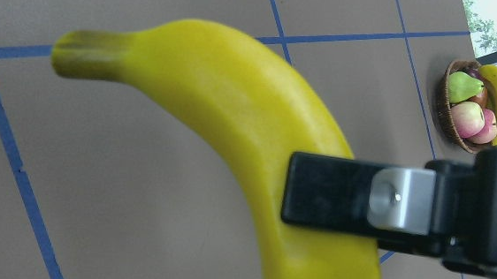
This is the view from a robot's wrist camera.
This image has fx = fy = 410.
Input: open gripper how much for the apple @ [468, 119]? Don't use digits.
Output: sixty-eight millimetres
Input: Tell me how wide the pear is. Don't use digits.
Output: seventy-seven millimetres
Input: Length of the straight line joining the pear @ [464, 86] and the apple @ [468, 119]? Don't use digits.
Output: seventy-four millimetres
